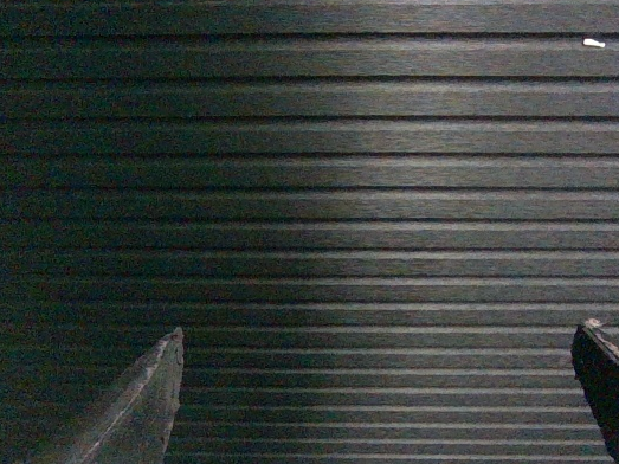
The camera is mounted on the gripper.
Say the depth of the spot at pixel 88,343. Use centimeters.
36.0 centimeters.
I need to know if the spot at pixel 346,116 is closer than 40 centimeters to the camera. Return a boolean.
True
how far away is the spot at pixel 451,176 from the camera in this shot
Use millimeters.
287 millimeters.
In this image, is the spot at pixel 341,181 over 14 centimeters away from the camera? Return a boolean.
True
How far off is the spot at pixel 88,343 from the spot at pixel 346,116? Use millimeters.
255 millimeters.
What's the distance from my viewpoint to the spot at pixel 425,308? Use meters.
0.340 meters.
